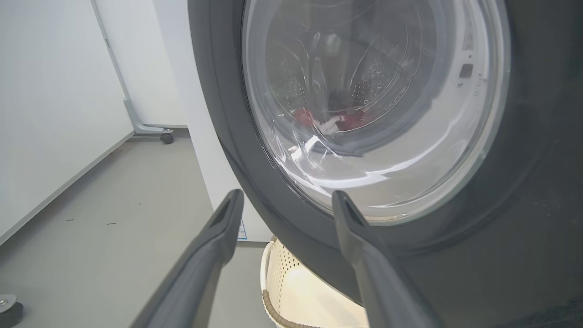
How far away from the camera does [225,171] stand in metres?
0.454

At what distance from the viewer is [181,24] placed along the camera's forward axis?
1.012ft

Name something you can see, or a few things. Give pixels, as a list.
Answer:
- washing machine door (377, 137)
